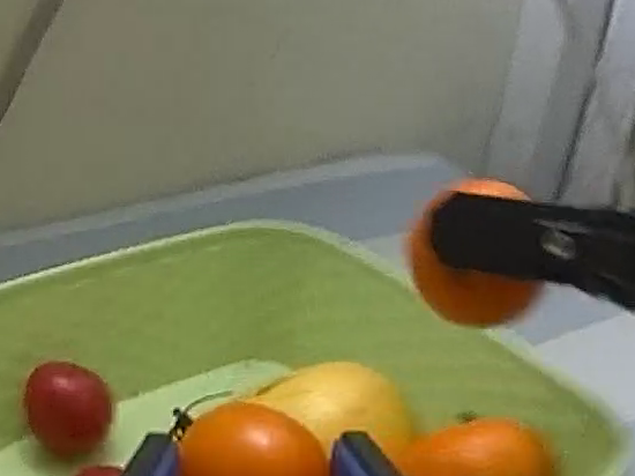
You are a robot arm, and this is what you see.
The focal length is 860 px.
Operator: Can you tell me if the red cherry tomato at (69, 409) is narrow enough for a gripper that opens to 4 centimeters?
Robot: Yes.
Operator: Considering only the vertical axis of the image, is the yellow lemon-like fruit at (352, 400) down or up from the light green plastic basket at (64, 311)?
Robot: Down.
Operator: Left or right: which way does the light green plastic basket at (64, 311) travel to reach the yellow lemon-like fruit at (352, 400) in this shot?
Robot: Right.
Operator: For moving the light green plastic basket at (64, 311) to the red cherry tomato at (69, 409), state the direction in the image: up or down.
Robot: Down.
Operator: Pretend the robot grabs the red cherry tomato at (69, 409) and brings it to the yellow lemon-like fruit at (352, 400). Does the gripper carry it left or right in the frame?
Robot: Right.
